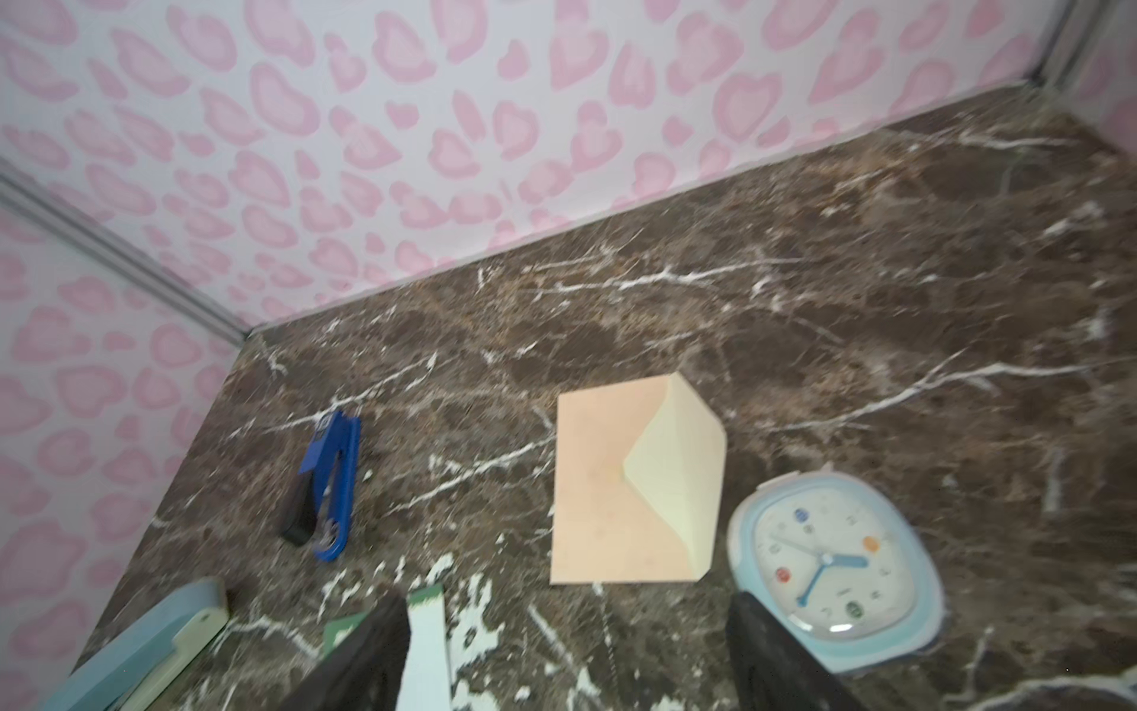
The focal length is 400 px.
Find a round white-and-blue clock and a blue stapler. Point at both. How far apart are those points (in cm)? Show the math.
Round white-and-blue clock: pixel (831, 559), depth ≈ 23.6 cm
Blue stapler: pixel (321, 492), depth ≈ 40.8 cm
Difference across the image ≈ 40.8 cm
Depth difference = 40.8 - 23.6 = 17.2 cm
Total distance = √(difference across the image² + depth difference²) = √(40.8² + 17.2²) = 44.3 cm
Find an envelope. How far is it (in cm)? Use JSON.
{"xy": [641, 438], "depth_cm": 35.2}
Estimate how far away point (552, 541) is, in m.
0.333
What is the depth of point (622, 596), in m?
0.296
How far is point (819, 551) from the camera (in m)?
0.241
